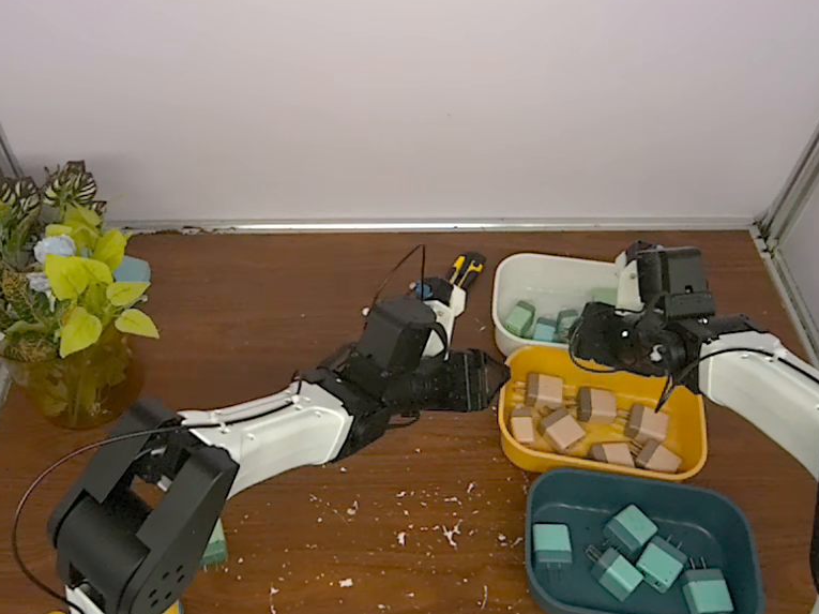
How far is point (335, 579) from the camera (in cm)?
88.1
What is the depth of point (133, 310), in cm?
82.8
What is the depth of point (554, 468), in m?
0.914
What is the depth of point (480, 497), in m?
0.945
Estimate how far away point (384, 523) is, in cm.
92.8
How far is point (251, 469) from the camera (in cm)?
58.2
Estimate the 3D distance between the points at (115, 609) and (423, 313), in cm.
38.6
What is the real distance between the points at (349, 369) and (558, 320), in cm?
43.0
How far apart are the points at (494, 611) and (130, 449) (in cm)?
50.8
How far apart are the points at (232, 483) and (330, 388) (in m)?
0.203
